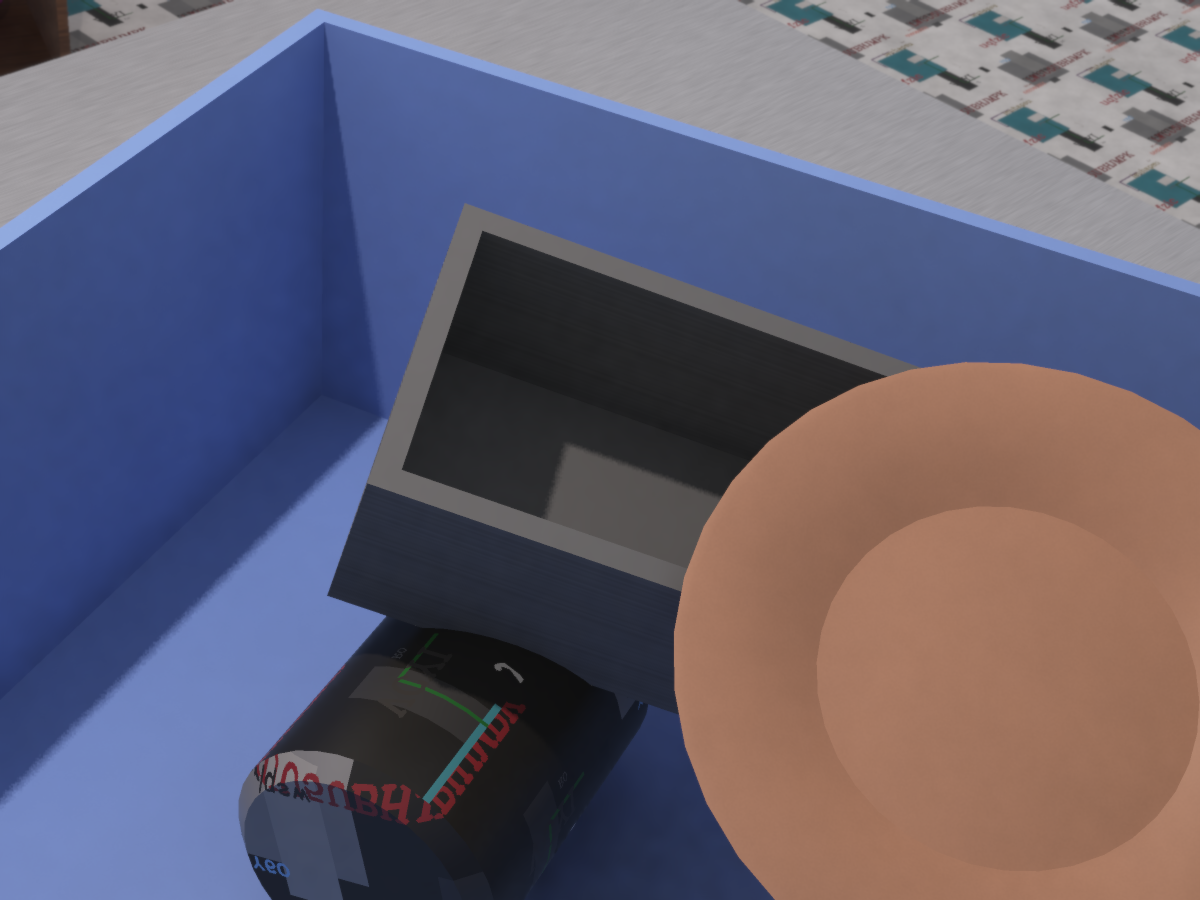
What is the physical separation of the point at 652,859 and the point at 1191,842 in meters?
0.188

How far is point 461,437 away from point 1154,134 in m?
2.143

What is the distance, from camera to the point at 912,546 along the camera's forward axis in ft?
1.926

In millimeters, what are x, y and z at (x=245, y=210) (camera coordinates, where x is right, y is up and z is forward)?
(-126, 85, 742)

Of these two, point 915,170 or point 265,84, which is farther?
point 915,170

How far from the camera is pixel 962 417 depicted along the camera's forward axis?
0.595m

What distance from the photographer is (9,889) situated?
25.16 inches

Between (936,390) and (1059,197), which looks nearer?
(936,390)

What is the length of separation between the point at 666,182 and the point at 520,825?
240 millimetres

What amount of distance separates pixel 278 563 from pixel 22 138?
33.5cm

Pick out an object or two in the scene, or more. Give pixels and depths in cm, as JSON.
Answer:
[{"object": "bin", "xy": [576, 443], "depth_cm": 67.1}]

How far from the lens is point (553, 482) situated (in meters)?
0.661

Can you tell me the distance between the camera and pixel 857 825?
1.801 feet

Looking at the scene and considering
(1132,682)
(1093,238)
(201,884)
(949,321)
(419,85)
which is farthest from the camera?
(1093,238)

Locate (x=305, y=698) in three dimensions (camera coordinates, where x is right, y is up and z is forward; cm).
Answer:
(-10.1, -8.5, 71.4)

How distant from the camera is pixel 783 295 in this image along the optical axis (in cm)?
72.3

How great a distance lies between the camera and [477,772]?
1.929ft

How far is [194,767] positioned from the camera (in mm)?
685
